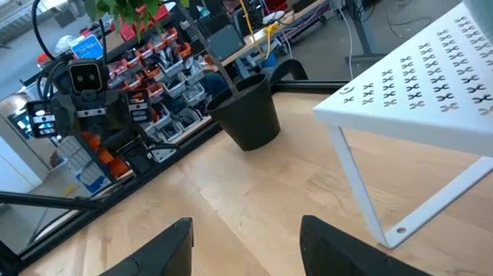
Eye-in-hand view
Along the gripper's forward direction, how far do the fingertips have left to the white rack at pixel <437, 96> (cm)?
5.5cm
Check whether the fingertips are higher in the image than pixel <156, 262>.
Yes
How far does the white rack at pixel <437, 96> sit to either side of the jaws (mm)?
Right by 95mm
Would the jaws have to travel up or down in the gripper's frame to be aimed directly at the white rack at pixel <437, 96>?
Up
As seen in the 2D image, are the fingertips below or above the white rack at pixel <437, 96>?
Below
